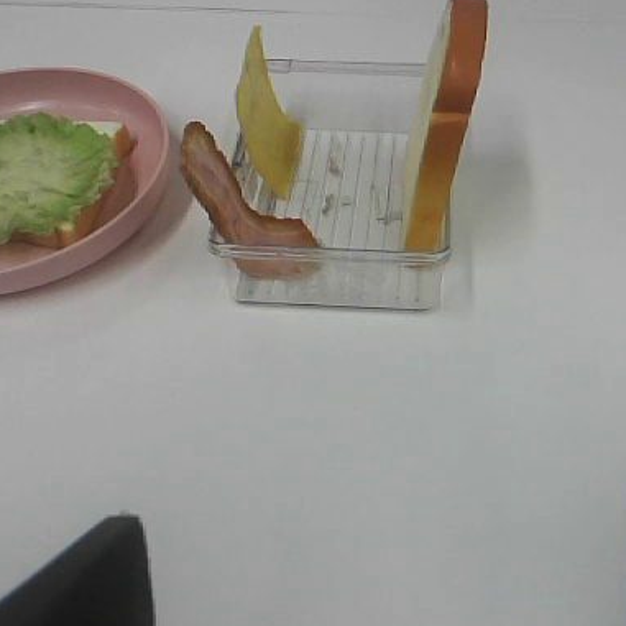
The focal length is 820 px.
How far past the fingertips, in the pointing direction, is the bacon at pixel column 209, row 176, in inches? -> Looks like 13.5 inches.
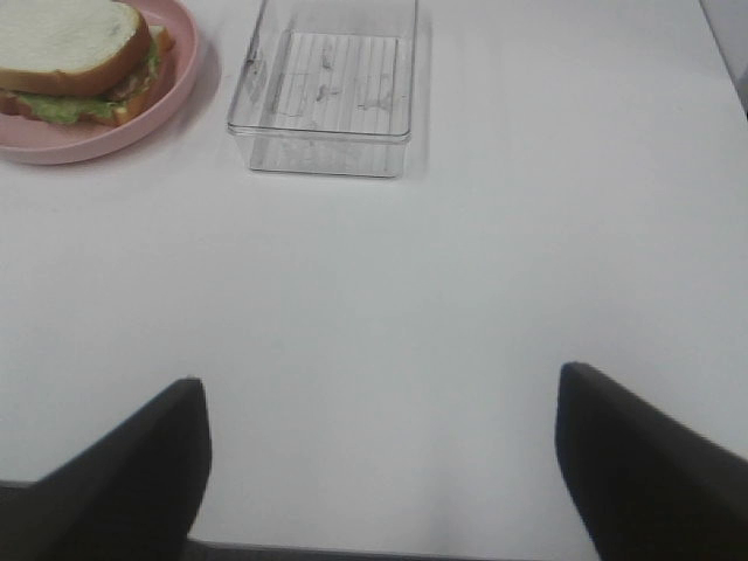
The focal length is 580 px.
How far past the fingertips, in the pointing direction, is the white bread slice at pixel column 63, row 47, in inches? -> Looks like 14.7 inches.
